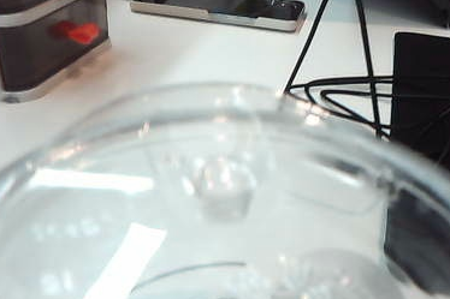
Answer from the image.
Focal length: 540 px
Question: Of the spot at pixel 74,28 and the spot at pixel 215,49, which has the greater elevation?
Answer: It's the spot at pixel 74,28.

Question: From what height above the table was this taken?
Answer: The camera is at 0.162 m.

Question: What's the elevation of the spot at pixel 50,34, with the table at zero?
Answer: Its height is 0.034 m.

